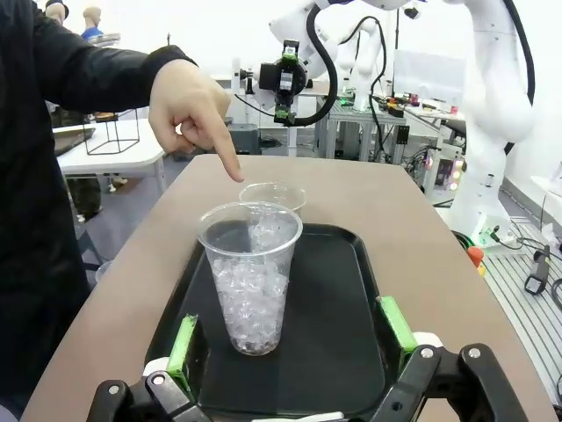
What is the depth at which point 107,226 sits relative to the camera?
7.260 ft

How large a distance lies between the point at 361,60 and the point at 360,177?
5.723 ft

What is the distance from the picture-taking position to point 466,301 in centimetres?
39.8

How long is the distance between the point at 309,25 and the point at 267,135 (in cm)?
310.1

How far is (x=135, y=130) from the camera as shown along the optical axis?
1100 mm

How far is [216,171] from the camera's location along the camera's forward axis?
30.37 inches

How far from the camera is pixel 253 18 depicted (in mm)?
3301

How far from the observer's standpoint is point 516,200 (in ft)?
8.515

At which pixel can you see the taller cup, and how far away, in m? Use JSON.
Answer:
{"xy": [250, 277], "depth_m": 0.255}

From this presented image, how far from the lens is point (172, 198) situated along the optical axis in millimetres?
643

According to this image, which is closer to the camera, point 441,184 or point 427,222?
point 427,222

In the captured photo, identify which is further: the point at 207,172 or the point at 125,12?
the point at 125,12

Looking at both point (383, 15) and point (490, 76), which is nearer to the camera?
point (490, 76)

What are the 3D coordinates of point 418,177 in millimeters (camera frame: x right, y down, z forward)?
(1214, -348, 2639)

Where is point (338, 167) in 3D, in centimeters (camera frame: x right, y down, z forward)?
(14.9, -12.8, 82.1)

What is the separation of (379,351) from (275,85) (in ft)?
1.617

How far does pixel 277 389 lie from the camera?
290mm

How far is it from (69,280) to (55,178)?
169 millimetres
